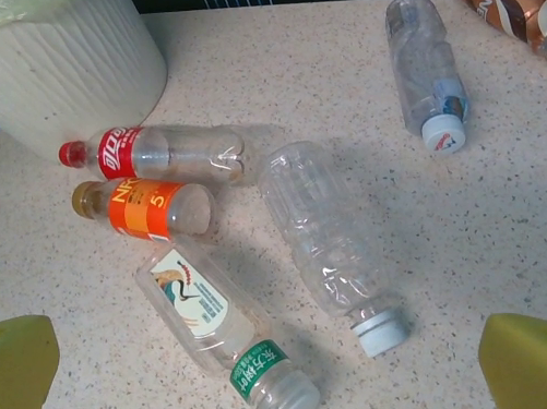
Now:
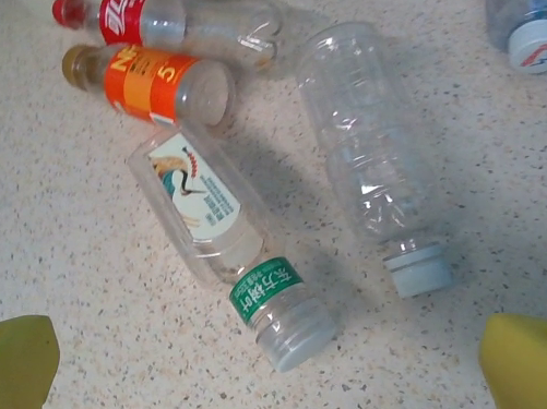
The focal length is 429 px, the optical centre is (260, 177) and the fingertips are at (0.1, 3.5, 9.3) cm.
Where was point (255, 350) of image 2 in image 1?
out of view
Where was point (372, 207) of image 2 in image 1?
[335, 286]
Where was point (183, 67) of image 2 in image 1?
[170, 193]
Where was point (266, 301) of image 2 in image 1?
[259, 379]
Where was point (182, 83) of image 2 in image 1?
[171, 206]
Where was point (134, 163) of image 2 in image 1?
[140, 278]
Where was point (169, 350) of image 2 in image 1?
out of view
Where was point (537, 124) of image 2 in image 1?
[458, 194]
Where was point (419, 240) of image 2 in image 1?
[376, 307]
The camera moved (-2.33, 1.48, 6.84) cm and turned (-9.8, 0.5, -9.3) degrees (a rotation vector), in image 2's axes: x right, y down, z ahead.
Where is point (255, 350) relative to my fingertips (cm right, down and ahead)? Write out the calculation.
In image 1: out of view, so can't triangulate
Depth by eye: about 25.5 cm
Right of the camera = (x - centre x) * depth / focal length = (255 - 260) * 25.5 / 429 = -0.3 cm
Down from the camera = (y - centre y) * depth / focal length = (350 - 177) * 25.5 / 429 = 10.3 cm
Offset = (right, down, depth) - fingertips = (-0.3, 10.3, 25.5) - (0.1, 3.5, 9.3) = (-0.4, 6.8, 16.2) cm
Between the fingers? no
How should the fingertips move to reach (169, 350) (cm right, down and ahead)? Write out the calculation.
In image 1: out of view, so can't triangulate
Depth by eye: about 26.7 cm
Right of the camera = (x - centre x) * depth / focal length = (169 - 260) * 26.7 / 429 = -5.7 cm
Down from the camera = (y - centre y) * depth / focal length = (350 - 177) * 26.7 / 429 = 10.8 cm
Offset = (right, down, depth) - fingertips = (-5.7, 10.8, 26.7) - (0.1, 3.5, 9.3) = (-5.8, 7.3, 17.4) cm
Between the fingers? no
